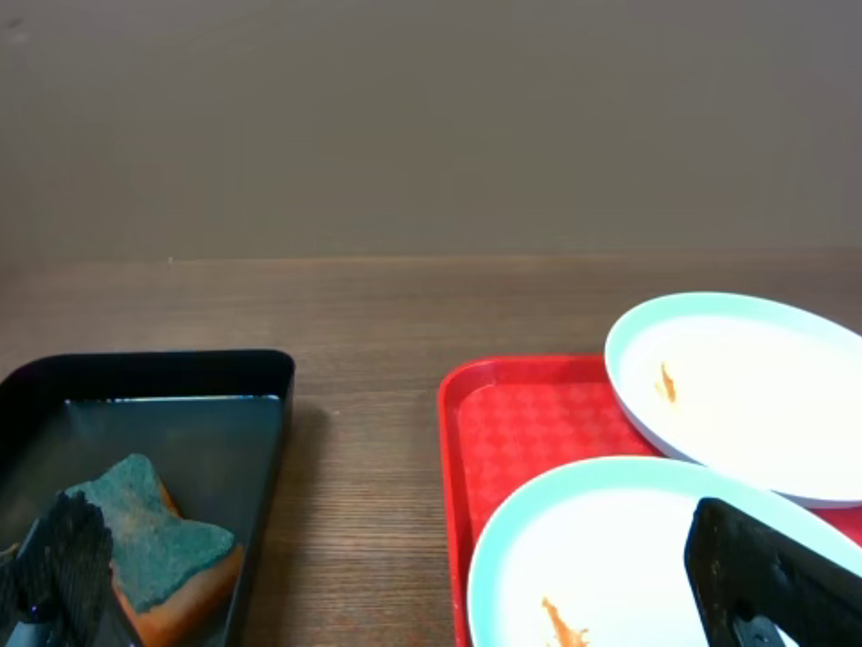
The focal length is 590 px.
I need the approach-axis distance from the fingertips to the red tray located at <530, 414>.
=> 24.5 centimetres
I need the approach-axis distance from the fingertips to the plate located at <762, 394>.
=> 25.2 centimetres
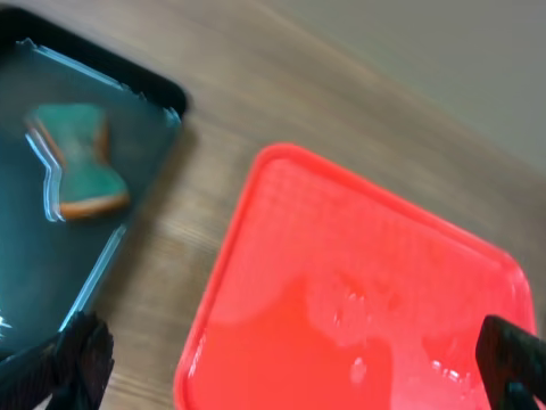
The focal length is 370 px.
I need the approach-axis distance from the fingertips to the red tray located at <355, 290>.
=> 23.7 centimetres
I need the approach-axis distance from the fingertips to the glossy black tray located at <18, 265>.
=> 15.3 centimetres
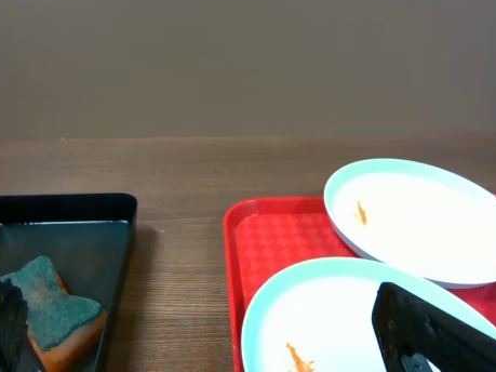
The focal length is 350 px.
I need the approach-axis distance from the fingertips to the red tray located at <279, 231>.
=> 24.5 centimetres
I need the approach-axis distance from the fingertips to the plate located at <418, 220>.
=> 25.2 centimetres
